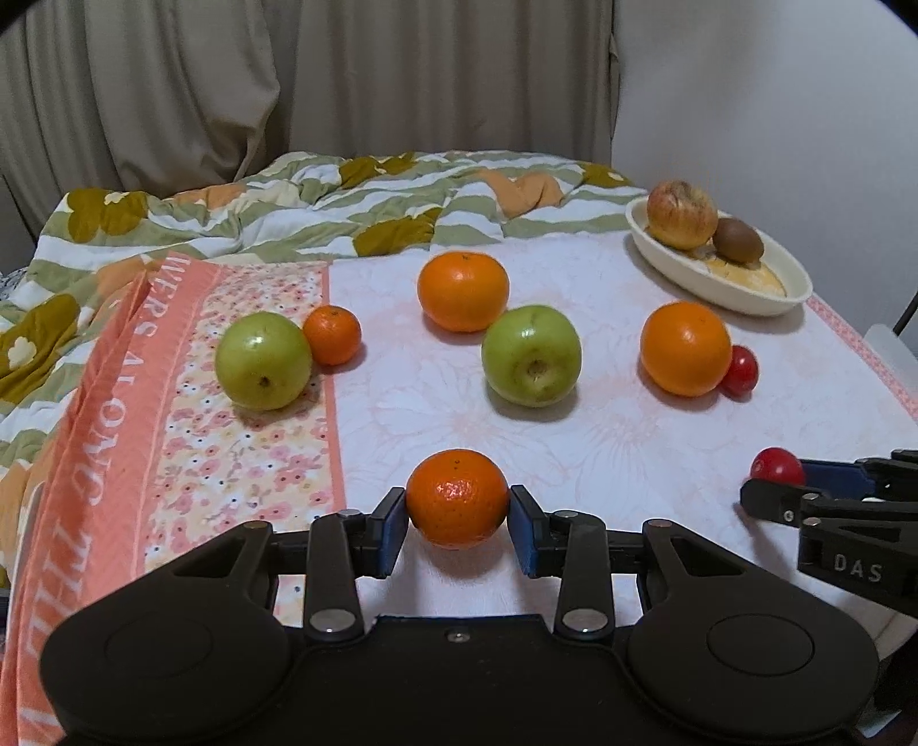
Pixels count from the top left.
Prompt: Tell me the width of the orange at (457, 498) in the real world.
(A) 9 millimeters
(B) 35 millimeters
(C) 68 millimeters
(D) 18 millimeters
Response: (B)

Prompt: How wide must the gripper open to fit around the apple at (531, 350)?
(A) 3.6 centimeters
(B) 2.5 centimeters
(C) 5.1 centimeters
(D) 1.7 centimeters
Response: (C)

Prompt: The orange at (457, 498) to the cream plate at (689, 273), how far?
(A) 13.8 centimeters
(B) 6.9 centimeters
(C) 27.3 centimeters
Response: (C)

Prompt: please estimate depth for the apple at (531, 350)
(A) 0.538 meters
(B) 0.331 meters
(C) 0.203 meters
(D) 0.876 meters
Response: (C)

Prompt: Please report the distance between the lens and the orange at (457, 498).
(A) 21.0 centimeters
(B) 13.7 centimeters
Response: (B)

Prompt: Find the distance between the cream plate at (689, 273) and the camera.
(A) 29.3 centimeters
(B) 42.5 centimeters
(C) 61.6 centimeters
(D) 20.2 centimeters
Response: (A)

